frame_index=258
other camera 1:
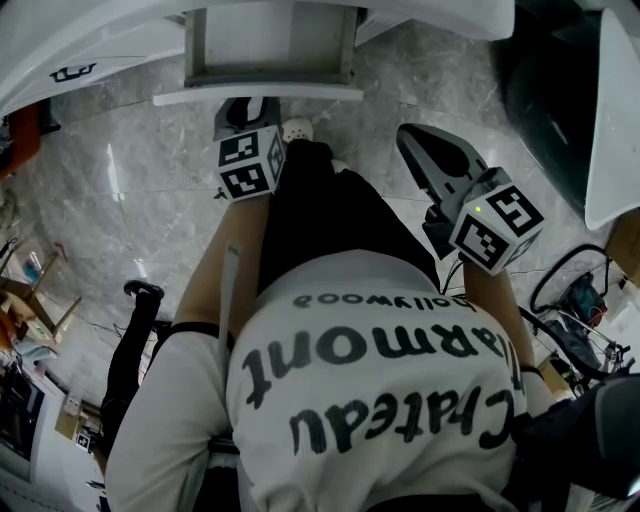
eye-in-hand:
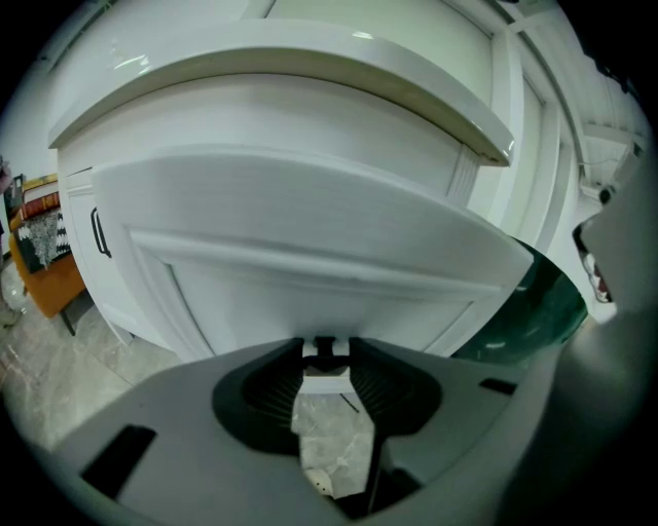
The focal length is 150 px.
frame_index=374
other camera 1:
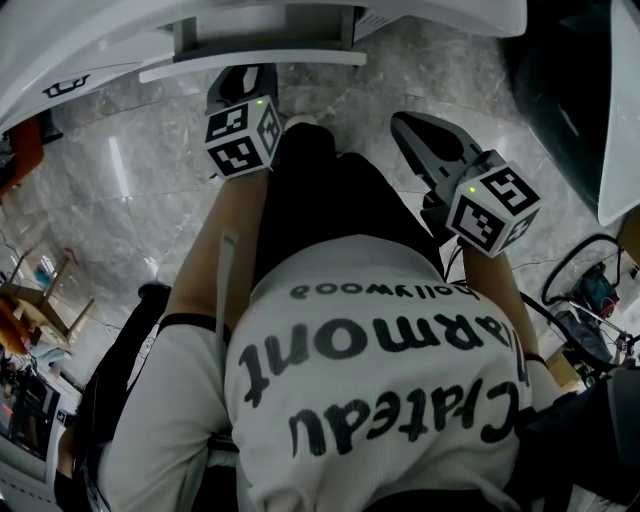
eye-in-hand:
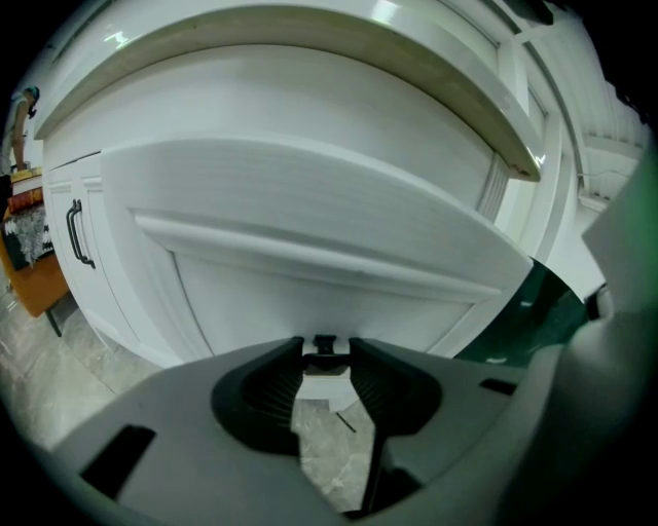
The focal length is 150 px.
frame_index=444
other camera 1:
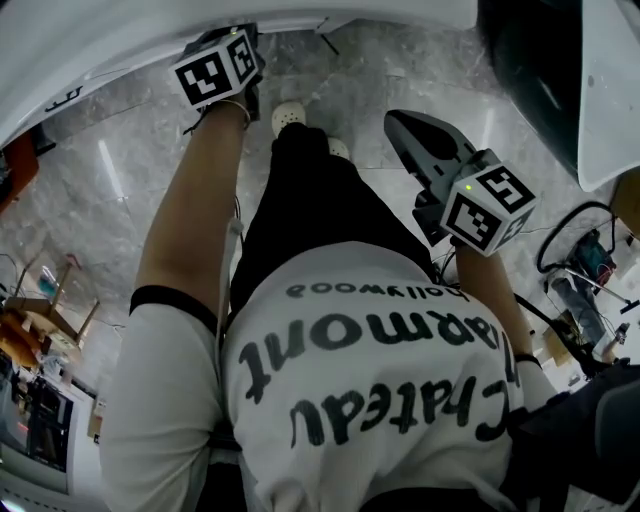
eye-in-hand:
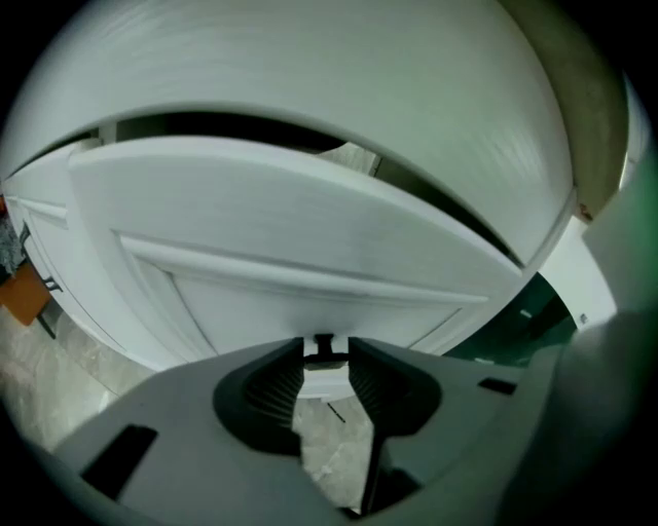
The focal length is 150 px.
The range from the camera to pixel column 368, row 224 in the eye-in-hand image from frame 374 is 7 cm.
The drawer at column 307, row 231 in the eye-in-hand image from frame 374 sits 7 cm from the camera.
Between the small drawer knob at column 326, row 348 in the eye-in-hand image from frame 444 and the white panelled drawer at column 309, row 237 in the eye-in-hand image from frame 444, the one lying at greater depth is the small drawer knob.
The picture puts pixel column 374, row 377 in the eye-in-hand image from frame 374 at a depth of 7 cm.
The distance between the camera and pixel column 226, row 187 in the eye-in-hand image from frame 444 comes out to 4 cm.
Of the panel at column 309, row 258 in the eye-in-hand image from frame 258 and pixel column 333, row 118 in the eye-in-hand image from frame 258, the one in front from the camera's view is the panel at column 309, row 258 in the eye-in-hand image from frame 258.
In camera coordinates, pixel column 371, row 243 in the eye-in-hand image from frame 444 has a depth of 7 cm.
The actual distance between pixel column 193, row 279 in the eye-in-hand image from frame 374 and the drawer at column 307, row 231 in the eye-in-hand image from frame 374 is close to 8 cm.
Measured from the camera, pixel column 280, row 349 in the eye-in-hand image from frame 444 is 8 cm away.
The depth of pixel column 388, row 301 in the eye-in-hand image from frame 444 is 9 cm.
